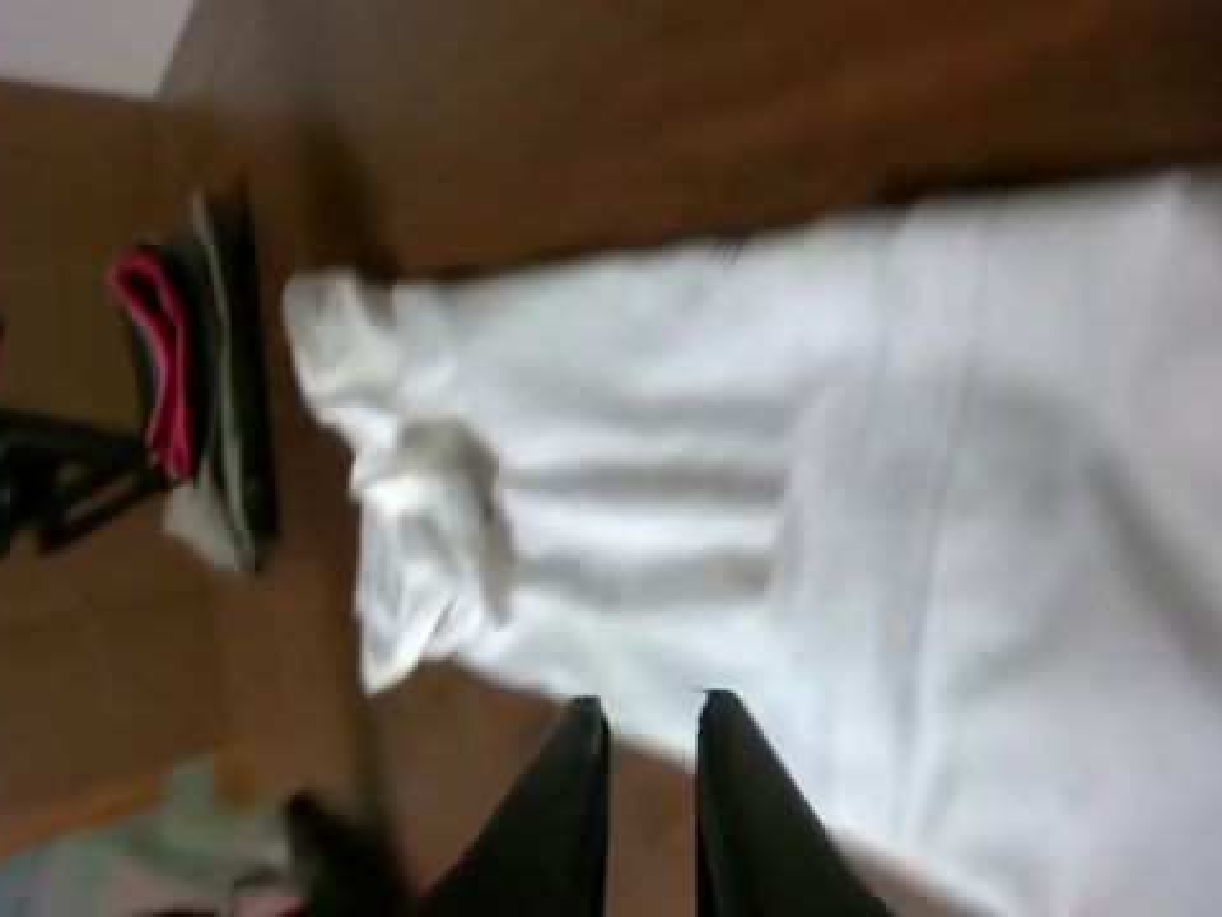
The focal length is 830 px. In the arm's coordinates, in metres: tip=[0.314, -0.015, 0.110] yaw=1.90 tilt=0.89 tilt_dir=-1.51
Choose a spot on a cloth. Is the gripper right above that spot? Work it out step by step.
Cloth: at (994, 513)
Where the gripper would land: (1100, 546)
Offset right in the picture: about -0.024 m
Offset up in the picture: about 0.002 m
Picture right, in the arm's axes = (cos(yaw), sin(yaw)) = (cos(1.90), sin(1.90)) = (-0.323, 0.946)
Picture up, in the arm's axes = (-sin(yaw), cos(yaw)) = (-0.946, -0.323)
Move = offset right * picture right + offset up * picture up = -0.024 * (-0.323, 0.946) + 0.002 * (-0.946, -0.323) = (0.006, -0.023) m
New position = tip + move = (0.314, -0.015) + (0.006, -0.023) = (0.320, -0.038) m
Distance to move = sqrt(0.006^2 + (-0.023)^2) = 0.024 m
Lined up (within 0.02 m)? 0.024 >= 0.02, so no
